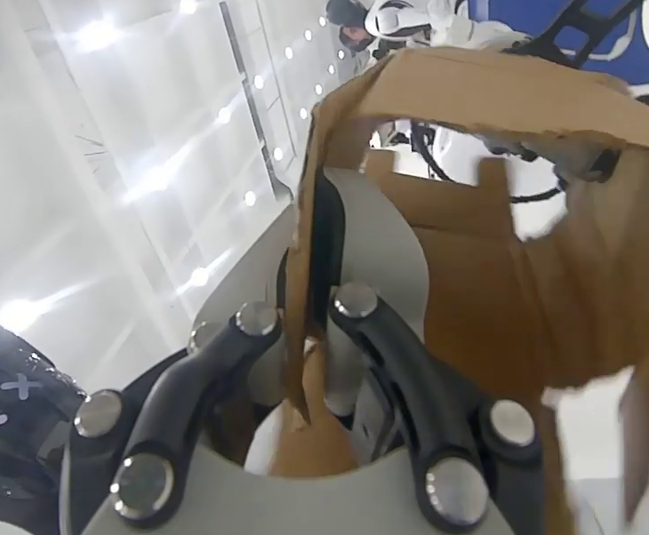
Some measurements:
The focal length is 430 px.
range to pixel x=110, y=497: 0.06 metres
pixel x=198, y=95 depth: 4.90 metres
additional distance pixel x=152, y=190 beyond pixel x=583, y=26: 4.10 metres
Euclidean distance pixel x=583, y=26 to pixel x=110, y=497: 0.33 metres
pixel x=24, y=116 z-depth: 3.27 metres
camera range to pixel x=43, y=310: 3.53 metres
